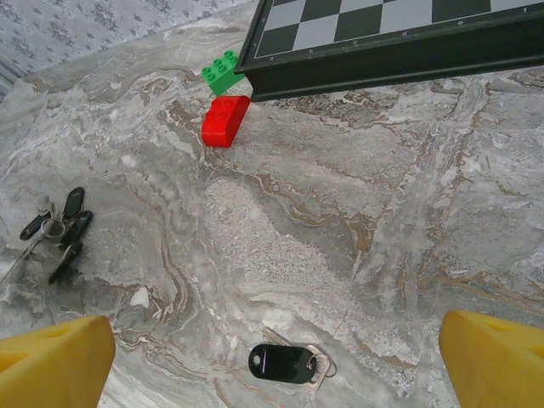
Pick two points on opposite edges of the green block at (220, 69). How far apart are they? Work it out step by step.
Actual size ≈ 3.8 cm
Edges: (214, 60), (233, 85)
Size in pixels = sqrt((233 - 214)^2 + (85 - 60)^2) = 31 px
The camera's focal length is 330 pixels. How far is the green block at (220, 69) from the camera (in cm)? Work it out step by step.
Distance from the camera = focal length * actual size / size in pixels = 330 * 3.8 / 31 = 40.5 cm
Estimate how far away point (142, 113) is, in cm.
43.7
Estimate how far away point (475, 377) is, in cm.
8.0
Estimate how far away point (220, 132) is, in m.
0.331
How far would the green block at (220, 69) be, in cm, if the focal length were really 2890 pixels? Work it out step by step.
Distance from the camera = focal length * actual size / size in pixels = 2890 * 3.8 / 31 = 354.3 cm
